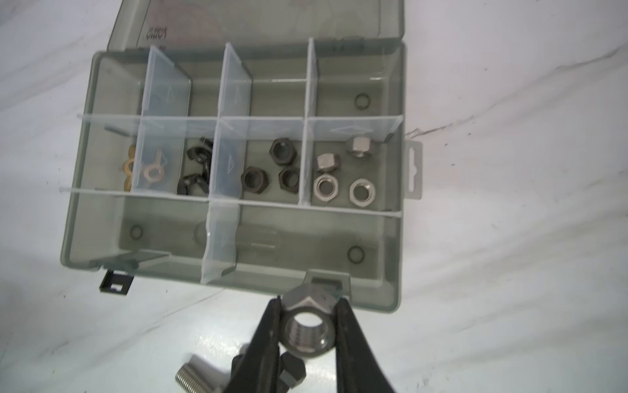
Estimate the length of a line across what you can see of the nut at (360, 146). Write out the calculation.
Real size ~ 2.4 cm
Opposite edges: (346, 146), (373, 146)
Apparent size = 373 - 346 = 27 px
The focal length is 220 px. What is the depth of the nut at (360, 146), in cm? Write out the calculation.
Distance = focal length * real size / apparent size = 220 * 2.4 / 27 = 19.6 cm
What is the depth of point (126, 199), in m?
0.251
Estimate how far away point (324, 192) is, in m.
0.219
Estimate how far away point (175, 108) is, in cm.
23.0
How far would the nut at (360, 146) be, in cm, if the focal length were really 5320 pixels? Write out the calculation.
Distance = focal length * real size / apparent size = 5320 * 2.4 / 27 = 472.9 cm
